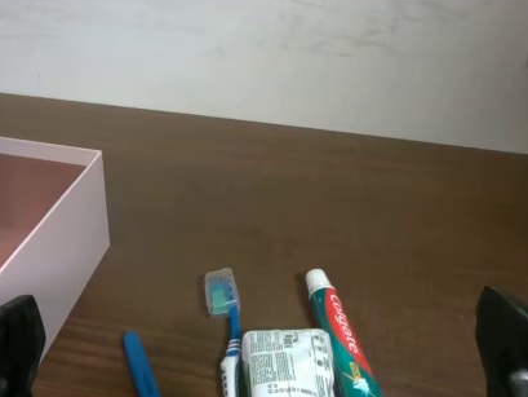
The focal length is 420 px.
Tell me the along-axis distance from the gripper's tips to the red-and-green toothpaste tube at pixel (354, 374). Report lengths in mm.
It's 107 mm.

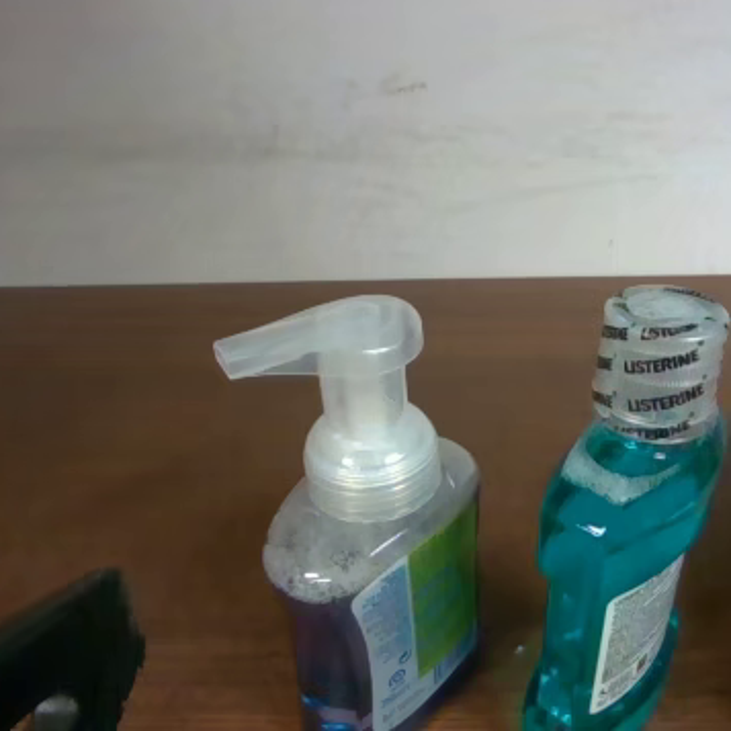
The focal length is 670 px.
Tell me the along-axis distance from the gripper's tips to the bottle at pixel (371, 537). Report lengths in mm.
It's 82 mm.

